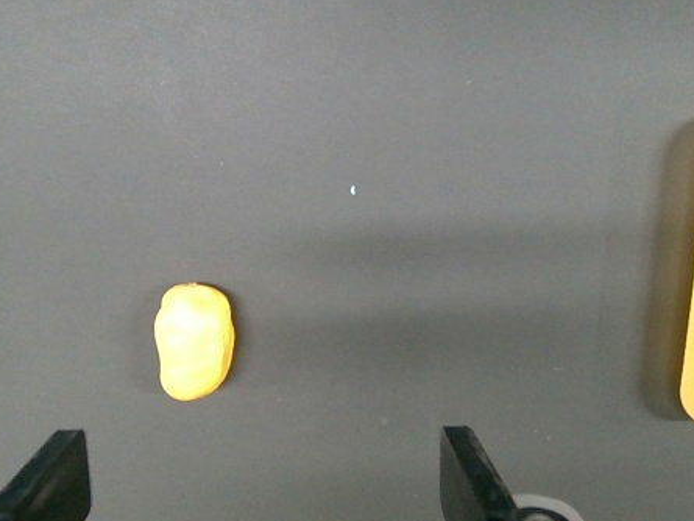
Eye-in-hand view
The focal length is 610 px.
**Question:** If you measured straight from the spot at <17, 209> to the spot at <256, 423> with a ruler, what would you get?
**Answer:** About 26.5 centimeters

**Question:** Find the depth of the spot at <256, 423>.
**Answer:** About 52.3 centimeters

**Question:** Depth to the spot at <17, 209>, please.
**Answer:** About 46.4 centimeters

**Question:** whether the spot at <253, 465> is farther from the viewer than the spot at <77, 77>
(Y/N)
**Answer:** Y

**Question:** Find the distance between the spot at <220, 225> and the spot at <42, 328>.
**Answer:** About 17.5 centimeters

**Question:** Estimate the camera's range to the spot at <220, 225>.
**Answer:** About 48.1 centimeters

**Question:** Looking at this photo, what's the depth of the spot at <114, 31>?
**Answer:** About 44.0 centimeters

